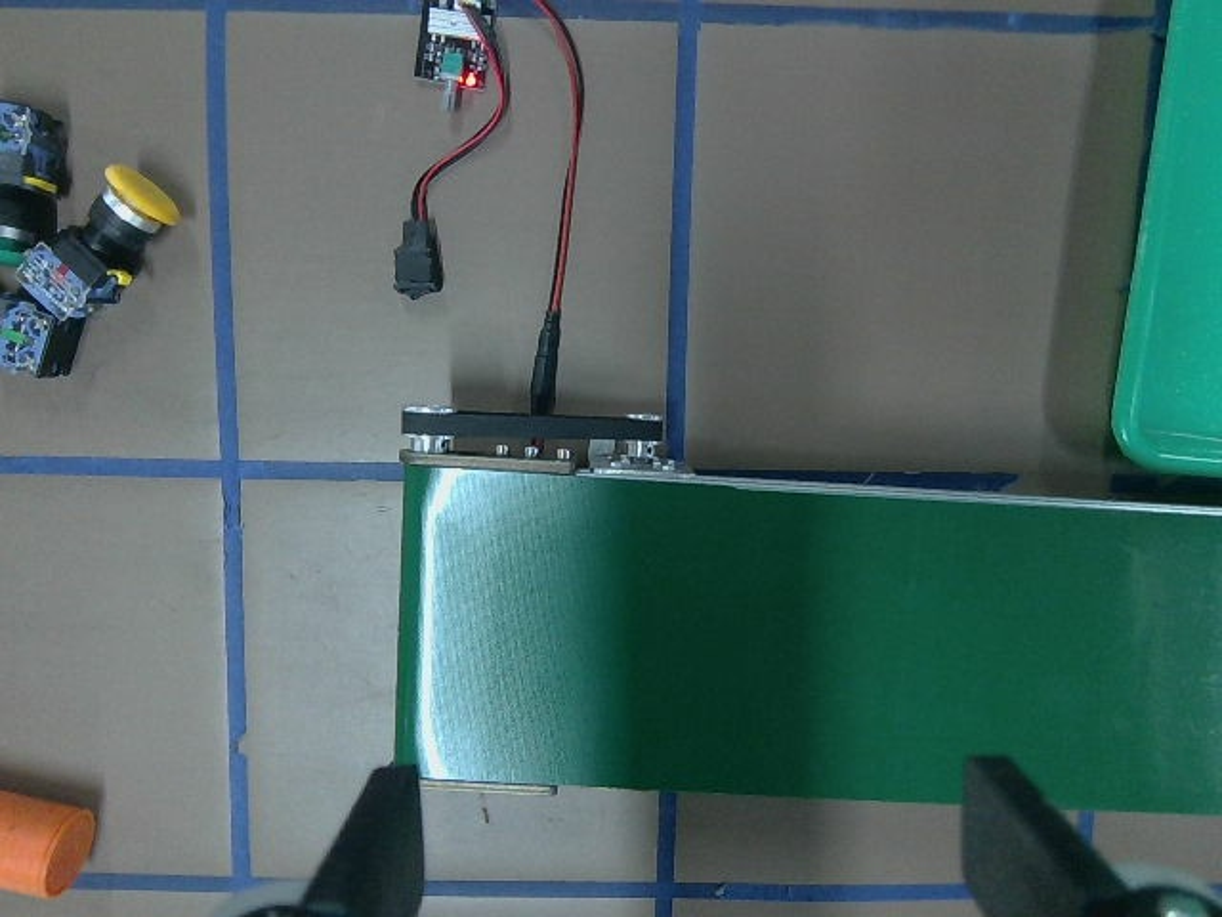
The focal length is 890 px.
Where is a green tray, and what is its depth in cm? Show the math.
Location: (1169, 383)
Edges: (1167, 46), (1167, 470)
Apparent span = 470 - 46 = 424 px
True span: about 21.1 cm
Distance = focal length * true span / apparent span = 890 * 21.1 / 424 = 44.3 cm
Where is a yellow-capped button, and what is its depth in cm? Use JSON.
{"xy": [138, 191], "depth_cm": 42.7}
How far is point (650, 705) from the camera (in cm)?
41.3
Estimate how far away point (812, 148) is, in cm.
45.7
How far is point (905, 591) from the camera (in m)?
0.409
